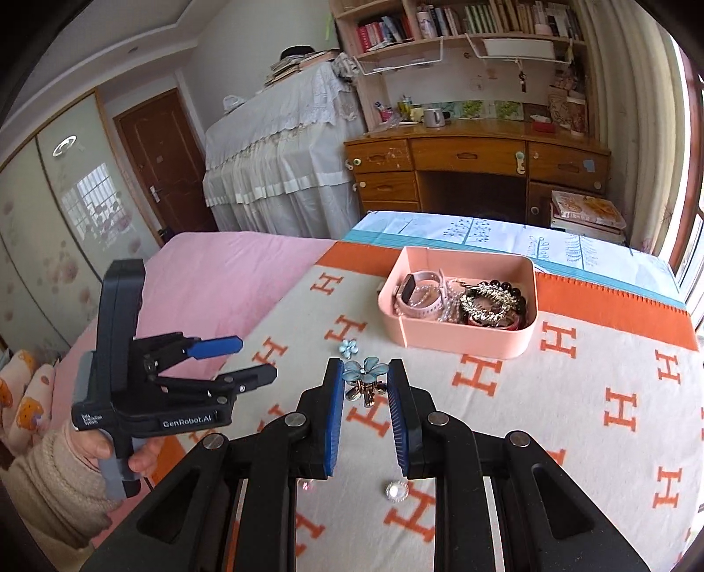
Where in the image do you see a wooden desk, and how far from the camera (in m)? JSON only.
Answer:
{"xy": [474, 170], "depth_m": 0.940}

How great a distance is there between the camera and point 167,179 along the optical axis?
2.308m

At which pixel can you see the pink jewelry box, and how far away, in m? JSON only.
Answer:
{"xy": [457, 337], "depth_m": 0.262}

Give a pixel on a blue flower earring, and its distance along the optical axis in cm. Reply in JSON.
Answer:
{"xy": [364, 374], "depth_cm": 12.4}

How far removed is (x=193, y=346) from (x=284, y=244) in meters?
0.712

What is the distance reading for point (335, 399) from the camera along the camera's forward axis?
0.285 feet

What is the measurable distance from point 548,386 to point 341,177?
4.572 feet

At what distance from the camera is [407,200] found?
1.232 metres

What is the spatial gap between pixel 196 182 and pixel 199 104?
3.303ft

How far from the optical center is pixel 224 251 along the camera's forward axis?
3.316ft

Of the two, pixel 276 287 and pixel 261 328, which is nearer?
pixel 261 328

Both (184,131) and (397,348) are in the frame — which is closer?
(397,348)

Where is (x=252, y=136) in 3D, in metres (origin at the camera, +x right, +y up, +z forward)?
(-0.742, 1.095, 1.435)

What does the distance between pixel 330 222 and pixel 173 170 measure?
8.255ft

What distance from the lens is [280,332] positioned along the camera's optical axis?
0.379m

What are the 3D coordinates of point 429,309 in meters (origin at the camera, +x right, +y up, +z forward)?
(0.076, -0.009, 0.307)

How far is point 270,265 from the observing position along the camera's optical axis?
0.807 m

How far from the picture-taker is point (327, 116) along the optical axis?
115.2 centimetres

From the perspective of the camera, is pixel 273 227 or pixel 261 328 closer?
pixel 261 328

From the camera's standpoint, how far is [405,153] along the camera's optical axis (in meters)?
1.051
